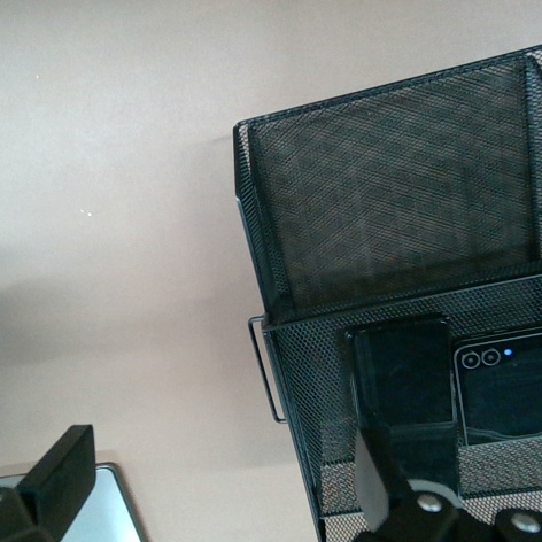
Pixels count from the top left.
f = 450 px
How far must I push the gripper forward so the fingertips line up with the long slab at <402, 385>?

14.8 centimeters

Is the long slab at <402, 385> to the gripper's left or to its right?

right

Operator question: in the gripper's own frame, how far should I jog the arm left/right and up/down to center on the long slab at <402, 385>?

right by 11.4 centimeters / down by 3.4 centimeters

